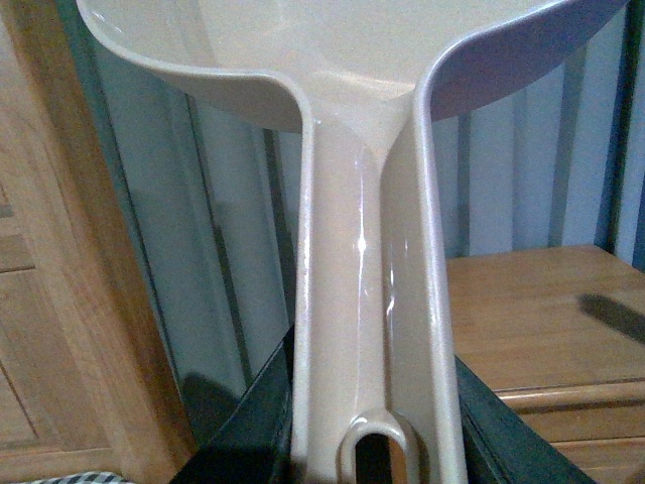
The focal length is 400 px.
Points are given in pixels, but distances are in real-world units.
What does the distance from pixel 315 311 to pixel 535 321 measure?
0.626 metres

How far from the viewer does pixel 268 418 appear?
66mm

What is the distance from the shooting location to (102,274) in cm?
35.7

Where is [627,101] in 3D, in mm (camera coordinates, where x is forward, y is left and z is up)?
(719, -551, 264)

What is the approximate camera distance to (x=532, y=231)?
2.756 feet

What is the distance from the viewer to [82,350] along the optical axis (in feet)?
1.260

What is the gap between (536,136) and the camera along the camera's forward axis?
30.15 inches

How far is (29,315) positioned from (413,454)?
1.389 ft

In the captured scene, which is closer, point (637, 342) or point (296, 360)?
point (296, 360)

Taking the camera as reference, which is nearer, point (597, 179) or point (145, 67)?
point (145, 67)

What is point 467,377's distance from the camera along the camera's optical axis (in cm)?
7.8

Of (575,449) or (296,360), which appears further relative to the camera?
(575,449)

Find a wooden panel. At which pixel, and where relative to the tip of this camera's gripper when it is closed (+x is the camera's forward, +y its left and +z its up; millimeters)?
(50,304), offset (267, 259, -31)

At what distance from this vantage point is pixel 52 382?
0.405m

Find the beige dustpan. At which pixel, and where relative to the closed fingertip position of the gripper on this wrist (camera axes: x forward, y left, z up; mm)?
[363,202], offset (-4, -1, 32)

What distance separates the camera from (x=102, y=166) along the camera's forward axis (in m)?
0.369

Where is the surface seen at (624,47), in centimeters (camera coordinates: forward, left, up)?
(69.9, -53.0, 35.0)

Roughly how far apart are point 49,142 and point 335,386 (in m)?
0.339

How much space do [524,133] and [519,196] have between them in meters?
0.124
